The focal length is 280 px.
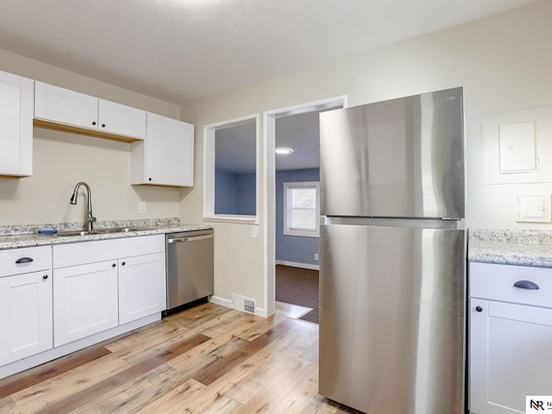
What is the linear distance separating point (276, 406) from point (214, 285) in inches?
72.7

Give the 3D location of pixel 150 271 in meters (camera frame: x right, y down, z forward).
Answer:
(-1.20, 0.61, 2.71)

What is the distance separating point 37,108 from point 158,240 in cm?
141

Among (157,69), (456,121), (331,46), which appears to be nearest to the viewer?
(456,121)

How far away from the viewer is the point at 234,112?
309 centimetres

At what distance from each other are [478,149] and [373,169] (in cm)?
88

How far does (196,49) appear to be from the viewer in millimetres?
2265

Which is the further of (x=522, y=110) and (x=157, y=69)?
(x=157, y=69)

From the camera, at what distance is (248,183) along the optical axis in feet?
24.8

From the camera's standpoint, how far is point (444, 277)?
1.27m

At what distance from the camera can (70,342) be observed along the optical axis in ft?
7.16

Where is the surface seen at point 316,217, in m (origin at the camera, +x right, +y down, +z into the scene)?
(0.93, 0.23, 6.29)

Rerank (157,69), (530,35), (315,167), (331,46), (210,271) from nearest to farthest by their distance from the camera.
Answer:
(530,35)
(331,46)
(157,69)
(210,271)
(315,167)

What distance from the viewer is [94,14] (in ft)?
6.12

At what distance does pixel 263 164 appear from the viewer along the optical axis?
2876 mm

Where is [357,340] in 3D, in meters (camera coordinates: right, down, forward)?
(0.44, 0.72, 1.48)

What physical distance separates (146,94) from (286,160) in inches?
115

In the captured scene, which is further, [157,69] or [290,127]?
[290,127]

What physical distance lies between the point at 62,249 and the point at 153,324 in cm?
110

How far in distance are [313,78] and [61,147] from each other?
2.41m

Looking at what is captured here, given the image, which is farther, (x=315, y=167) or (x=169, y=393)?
(x=315, y=167)

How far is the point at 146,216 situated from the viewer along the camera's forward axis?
10.8 feet

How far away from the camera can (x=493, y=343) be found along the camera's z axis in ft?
4.10
